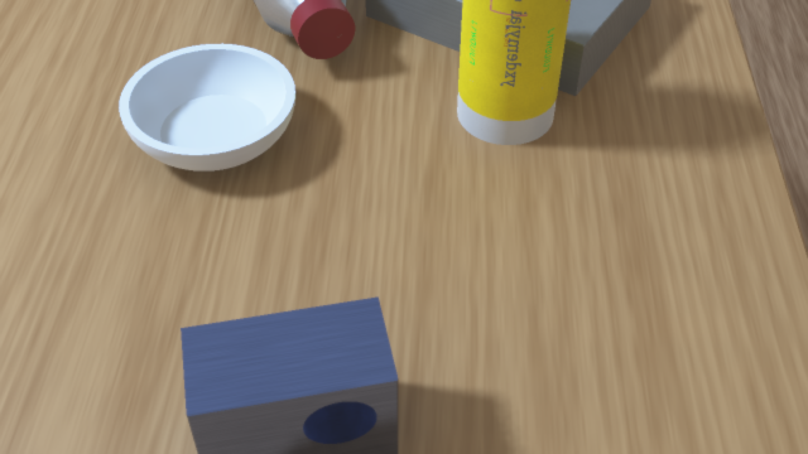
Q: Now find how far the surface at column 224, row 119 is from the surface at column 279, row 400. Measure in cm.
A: Around 20.1 centimeters
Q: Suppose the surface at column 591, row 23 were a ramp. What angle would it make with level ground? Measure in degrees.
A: Around 1°
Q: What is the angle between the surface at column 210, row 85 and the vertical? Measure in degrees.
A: Around 44°
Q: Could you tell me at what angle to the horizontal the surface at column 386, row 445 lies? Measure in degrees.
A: Around 90°
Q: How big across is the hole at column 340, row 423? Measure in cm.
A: Around 2.5 centimeters
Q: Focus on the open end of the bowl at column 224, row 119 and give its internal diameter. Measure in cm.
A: Around 7.2 centimeters
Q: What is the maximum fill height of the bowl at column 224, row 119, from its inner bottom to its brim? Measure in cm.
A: Around 2.0 centimeters
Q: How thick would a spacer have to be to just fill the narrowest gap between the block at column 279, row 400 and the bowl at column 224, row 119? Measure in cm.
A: Around 11.4 centimeters
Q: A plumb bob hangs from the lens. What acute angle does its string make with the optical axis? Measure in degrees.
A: Around 43°
